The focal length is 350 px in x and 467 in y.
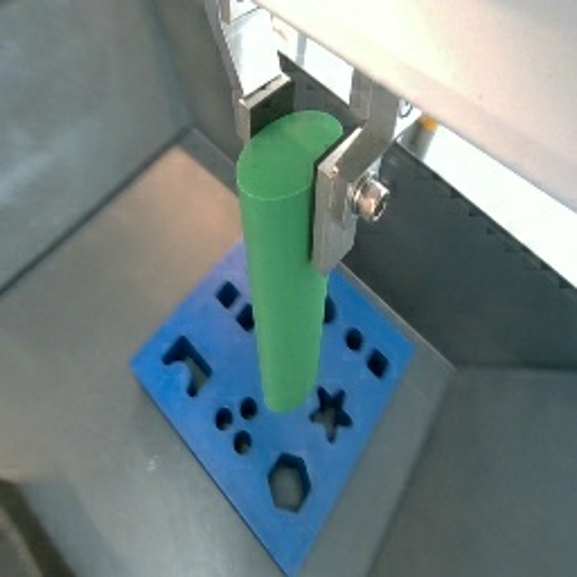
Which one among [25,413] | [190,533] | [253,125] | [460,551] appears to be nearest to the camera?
[253,125]

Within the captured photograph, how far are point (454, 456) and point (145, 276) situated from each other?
0.412 metres

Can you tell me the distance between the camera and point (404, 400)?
0.438 m

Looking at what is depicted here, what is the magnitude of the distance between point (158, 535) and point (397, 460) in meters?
0.270

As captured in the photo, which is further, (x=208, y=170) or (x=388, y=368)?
(x=208, y=170)

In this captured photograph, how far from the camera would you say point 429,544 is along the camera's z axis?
344 mm

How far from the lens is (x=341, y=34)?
0.078m

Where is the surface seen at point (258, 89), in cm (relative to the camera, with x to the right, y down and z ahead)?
(-0.9, -5.7, 13.3)

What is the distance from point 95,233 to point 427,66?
20.14 inches

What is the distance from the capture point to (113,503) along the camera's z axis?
36.7cm

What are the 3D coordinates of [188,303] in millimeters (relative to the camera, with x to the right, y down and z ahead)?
(-108, 13, 406)

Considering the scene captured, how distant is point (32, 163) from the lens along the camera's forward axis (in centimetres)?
45.3

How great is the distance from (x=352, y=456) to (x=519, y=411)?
18.5 centimetres

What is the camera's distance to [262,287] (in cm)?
14.9

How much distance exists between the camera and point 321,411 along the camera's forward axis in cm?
41.0

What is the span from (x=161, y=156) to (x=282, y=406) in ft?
1.426

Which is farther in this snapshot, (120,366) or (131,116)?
(131,116)

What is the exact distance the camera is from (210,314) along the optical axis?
404 millimetres

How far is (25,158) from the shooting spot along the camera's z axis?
448 mm

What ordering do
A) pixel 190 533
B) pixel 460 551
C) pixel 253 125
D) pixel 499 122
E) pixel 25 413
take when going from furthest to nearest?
pixel 25 413, pixel 190 533, pixel 460 551, pixel 253 125, pixel 499 122

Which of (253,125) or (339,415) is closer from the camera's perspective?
(253,125)

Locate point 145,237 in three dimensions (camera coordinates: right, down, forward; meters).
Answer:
(-0.192, -0.053, 0.493)

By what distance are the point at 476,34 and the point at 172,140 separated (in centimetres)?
56.4
